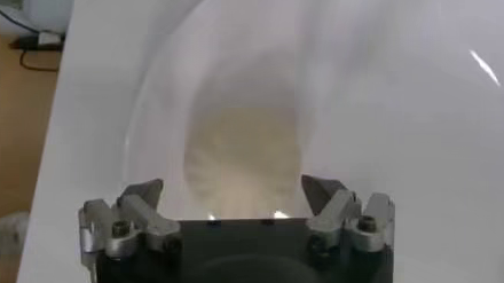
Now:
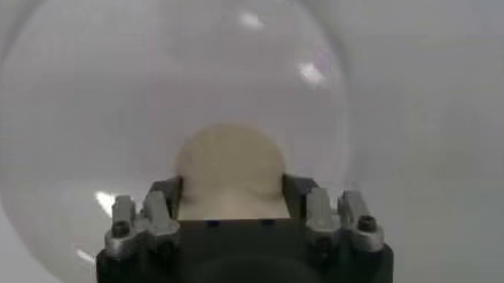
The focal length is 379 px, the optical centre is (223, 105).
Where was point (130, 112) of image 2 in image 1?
[297, 140]
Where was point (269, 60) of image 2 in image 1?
[495, 103]
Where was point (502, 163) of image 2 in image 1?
out of view
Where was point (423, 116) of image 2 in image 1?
out of view
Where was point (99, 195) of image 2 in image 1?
hidden
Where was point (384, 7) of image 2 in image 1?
out of view
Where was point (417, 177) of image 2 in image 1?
out of view
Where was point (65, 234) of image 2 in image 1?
hidden
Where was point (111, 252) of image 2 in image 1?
on the gripper
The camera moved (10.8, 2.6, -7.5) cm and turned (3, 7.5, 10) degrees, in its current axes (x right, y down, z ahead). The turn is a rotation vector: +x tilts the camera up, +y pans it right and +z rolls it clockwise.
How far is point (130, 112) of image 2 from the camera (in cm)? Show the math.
In image 1: (297, 140)
Lens distortion: small
Corrected for the turn = (297, 140) rotated by (-3, -7.5, -10) degrees = (254, 150)
Shift in x = 254 - 130 = 124 px
Pixels from centre = 254 - 223 = 31 px
Depth = (focal length · move right - pixels from centre · move ahead) / shift = (379 · 10.8 - 31 · (-7.5)) / 124 = (4093.2 - (-232.5)) / 124 = 4325.7 / 124 = 34.9 cm
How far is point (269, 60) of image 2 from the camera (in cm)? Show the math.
In image 1: (495, 103)
Lens distortion: small
Corrected for the turn = (495, 103) rotated by (-3, -7.5, -10) degrees = (423, 83)
Shift in x = 423 - 269 = 154 px
Pixels from centre = 423 - 223 = 200 px
Depth = (focal length · move right - pixels from centre · move ahead) / shift = (379 · 10.8 - 200 · (-7.5)) / 154 = (4093.2 - (-1500)) / 154 = 5593.2 / 154 = 36.3 cm
